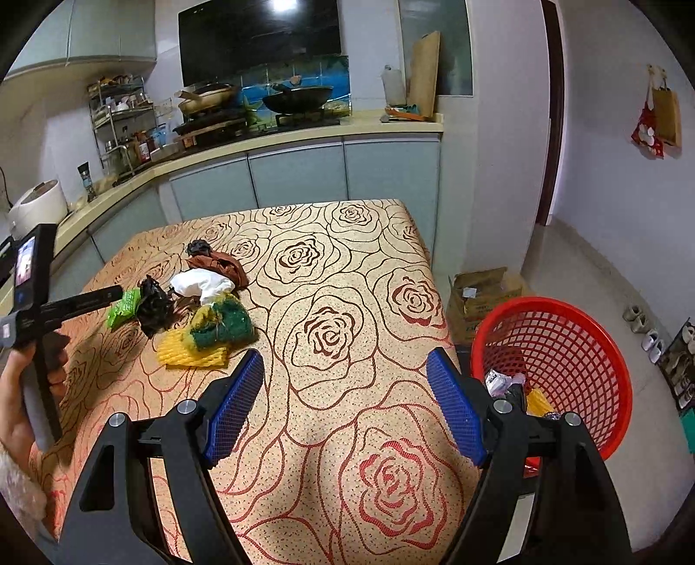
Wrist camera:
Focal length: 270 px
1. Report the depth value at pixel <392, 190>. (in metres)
1.011 metres
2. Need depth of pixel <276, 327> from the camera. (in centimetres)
25.6 centimetres
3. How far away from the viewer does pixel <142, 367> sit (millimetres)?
218 millimetres
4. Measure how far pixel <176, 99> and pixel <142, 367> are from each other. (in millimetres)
1604 millimetres
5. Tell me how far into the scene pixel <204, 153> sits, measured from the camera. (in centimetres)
83.6 centimetres
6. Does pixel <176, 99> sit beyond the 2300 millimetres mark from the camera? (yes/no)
no
